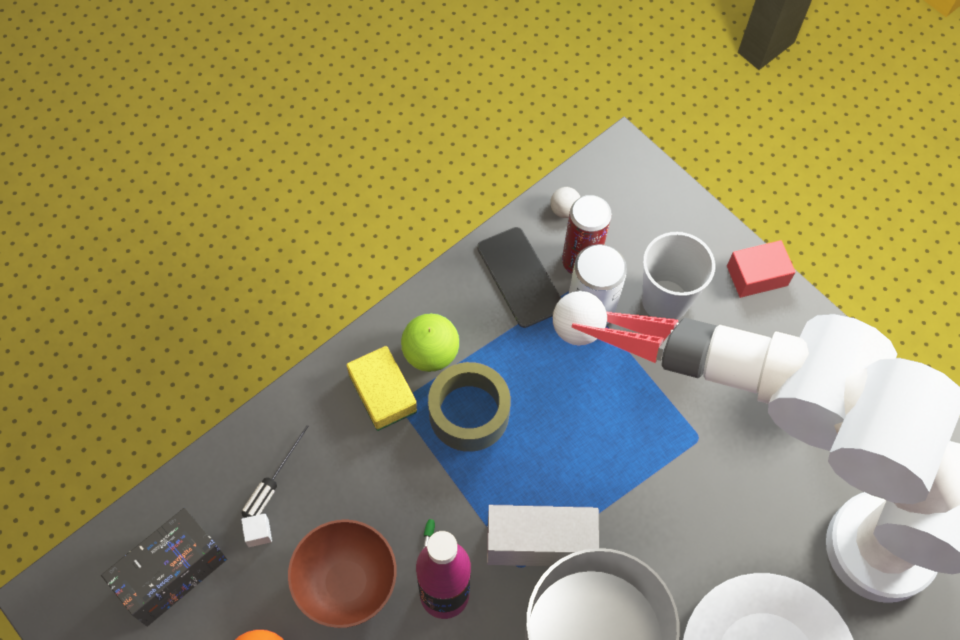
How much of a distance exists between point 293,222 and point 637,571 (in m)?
1.451

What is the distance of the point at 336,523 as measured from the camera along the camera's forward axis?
4.484ft

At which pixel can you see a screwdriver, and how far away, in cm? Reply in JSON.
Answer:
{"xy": [265, 490], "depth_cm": 141.1}

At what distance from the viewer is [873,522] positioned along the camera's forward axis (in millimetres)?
1328

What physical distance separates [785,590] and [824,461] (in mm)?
183

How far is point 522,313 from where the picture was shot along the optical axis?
1.534m

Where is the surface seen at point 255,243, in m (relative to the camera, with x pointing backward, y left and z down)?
(-2.528, 0.496, -0.169)

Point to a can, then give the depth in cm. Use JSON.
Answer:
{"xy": [585, 227], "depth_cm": 145.0}

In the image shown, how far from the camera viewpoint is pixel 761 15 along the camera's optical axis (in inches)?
103.14

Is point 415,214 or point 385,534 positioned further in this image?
point 415,214

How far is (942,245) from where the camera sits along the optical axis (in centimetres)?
255.6

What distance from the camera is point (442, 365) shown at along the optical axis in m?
1.467

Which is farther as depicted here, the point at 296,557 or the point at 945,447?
the point at 296,557

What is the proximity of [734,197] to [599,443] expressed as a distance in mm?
1288

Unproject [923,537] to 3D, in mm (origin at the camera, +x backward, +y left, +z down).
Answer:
(-1193, -462, 227)

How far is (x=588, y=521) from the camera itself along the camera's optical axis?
1.348m

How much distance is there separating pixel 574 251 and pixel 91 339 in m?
1.322

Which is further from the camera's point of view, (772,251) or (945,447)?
(772,251)

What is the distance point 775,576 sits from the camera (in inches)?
54.20
